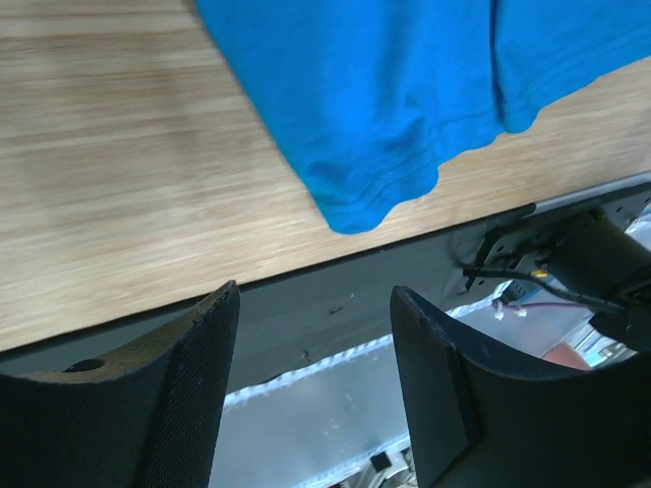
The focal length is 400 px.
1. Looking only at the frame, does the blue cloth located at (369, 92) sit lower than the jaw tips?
No.
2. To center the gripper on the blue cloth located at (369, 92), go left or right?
Right.
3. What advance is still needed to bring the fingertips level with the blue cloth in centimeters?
6.8 centimeters.
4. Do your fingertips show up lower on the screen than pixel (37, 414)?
No.
